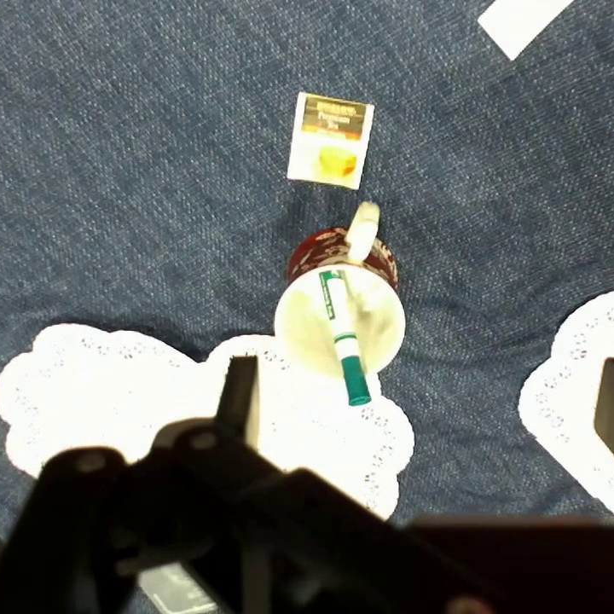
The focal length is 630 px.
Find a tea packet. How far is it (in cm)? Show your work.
Pixel: (330, 140)
Endpoints: (322, 184), (336, 99)
Apparent size = √((336 − 322)² + (184 − 99)²) = 86 px
Real size ≈ 6.4 cm
Distance = focal length × real size / apparent size = 630 × 6.4 / 86 = 46.9 cm
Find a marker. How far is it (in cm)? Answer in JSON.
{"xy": [346, 333], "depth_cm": 46.8}
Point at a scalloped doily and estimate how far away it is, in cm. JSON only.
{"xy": [346, 429], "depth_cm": 58.6}
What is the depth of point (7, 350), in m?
0.571
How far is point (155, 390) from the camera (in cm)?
57.6
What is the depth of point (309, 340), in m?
0.483
